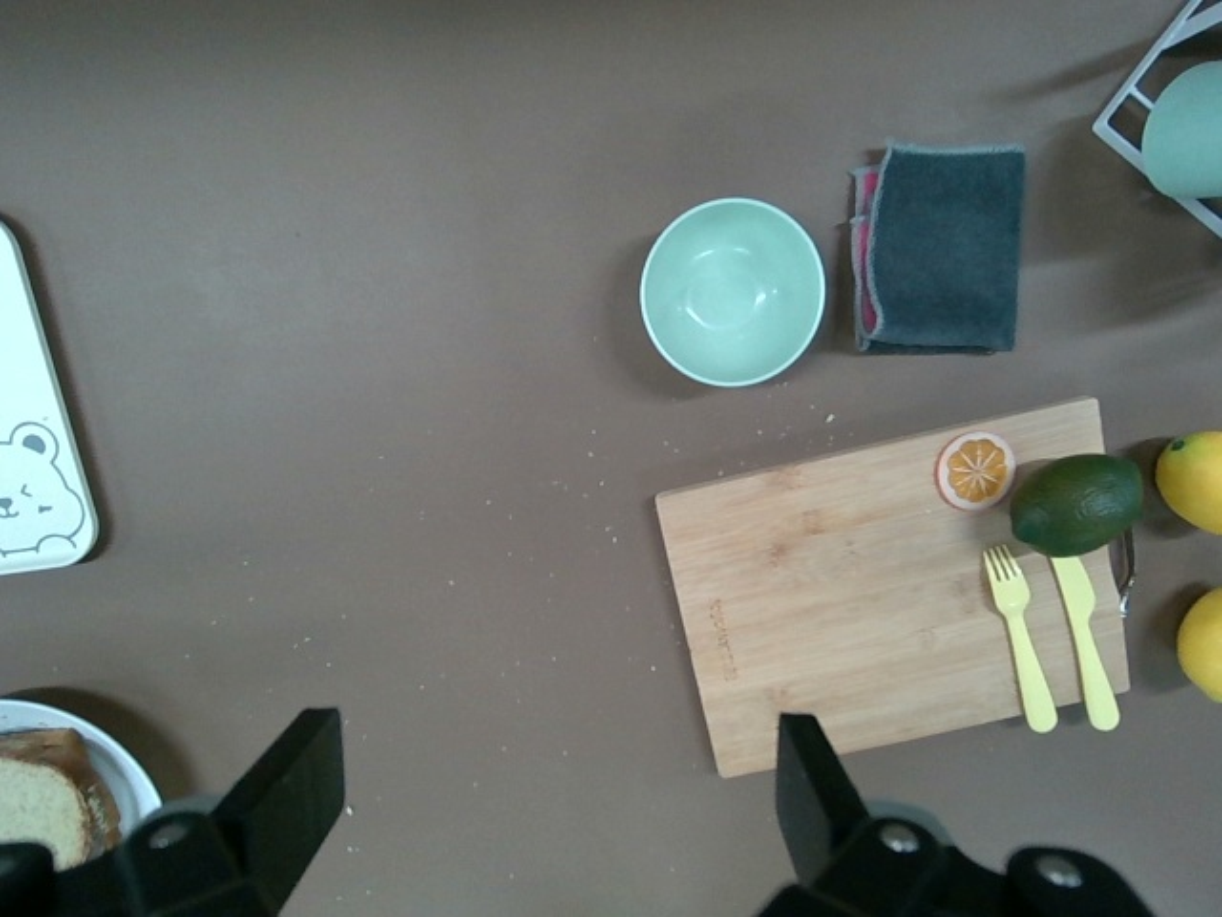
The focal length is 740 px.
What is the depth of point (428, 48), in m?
0.505
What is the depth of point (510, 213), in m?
0.524
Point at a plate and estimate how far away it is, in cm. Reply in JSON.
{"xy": [134, 791], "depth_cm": 59.0}
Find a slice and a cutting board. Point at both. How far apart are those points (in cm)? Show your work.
Slice: pixel (978, 467), depth ≈ 53.5 cm
Cutting board: pixel (829, 577), depth ≈ 55.7 cm
Offset across the image ≈ 13.3 cm
Depth offset = 55.7 - 53.5 = 2.2 cm
Distance = √(offset across the image² + depth offset²) = √(13.3² + 2.2²) = 13.5 cm
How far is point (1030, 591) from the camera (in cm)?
55.5
